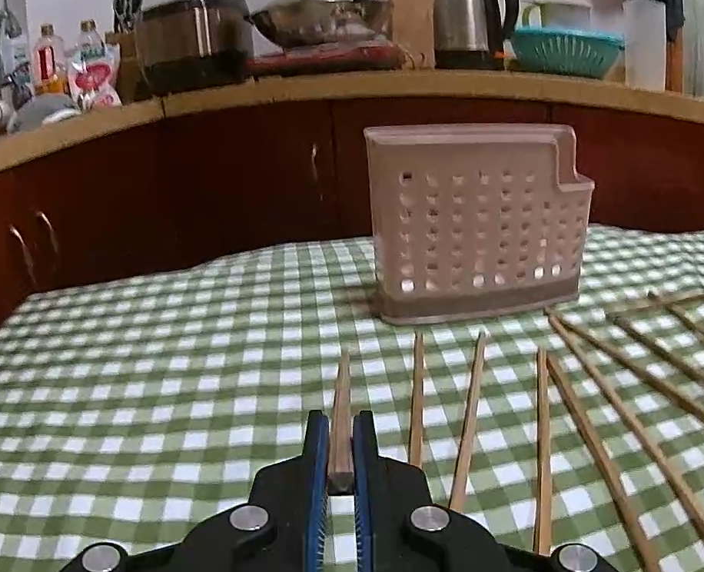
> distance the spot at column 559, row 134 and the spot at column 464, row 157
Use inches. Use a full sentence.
The spot at column 464, row 157 lies at a distance from the spot at column 559, row 134 of about 5.0 in.
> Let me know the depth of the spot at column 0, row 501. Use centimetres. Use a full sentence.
The spot at column 0, row 501 appears at a camera distance of 20.2 cm.
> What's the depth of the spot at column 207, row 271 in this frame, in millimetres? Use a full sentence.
The camera sees the spot at column 207, row 271 at a depth of 495 mm.
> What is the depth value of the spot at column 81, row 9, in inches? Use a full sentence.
The camera is separated from the spot at column 81, row 9 by 45.3 in.
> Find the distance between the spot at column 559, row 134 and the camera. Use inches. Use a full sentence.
The depth of the spot at column 559, row 134 is 14.7 in.
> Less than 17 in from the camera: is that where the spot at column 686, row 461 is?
yes
